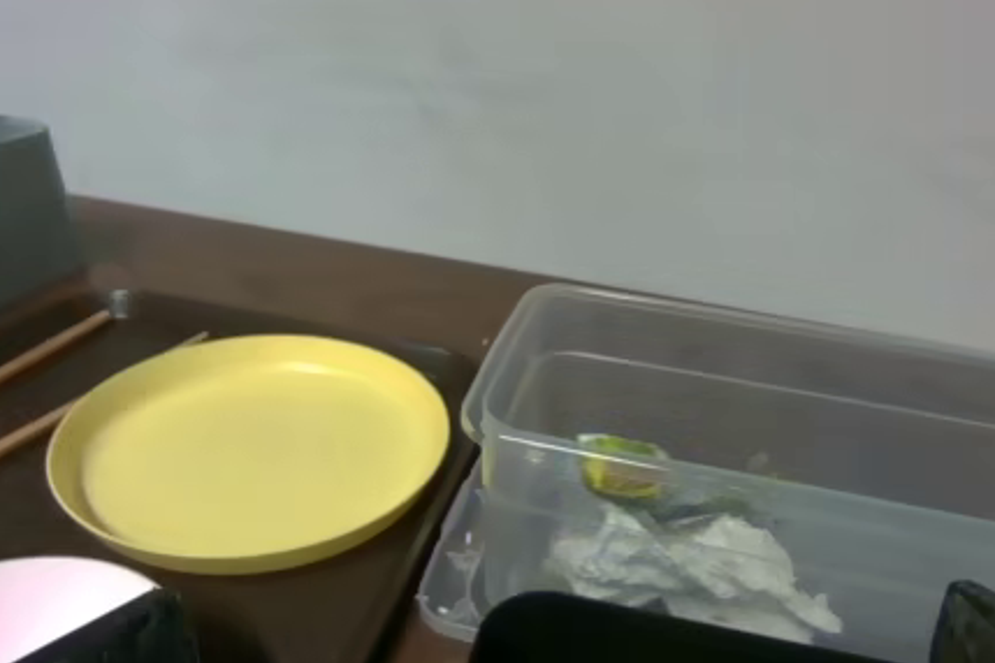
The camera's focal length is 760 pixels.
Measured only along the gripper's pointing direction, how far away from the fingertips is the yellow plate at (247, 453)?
26 centimeters
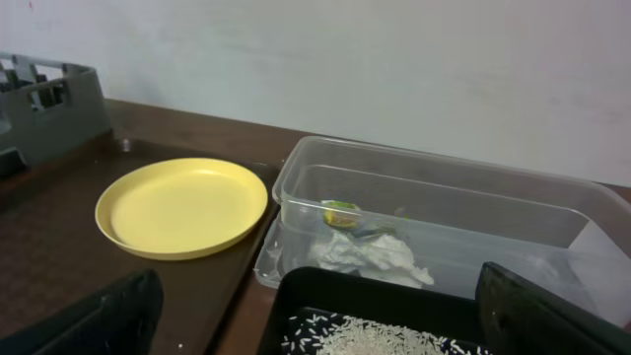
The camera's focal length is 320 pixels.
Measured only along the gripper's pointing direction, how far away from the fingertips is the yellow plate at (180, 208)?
26 centimeters
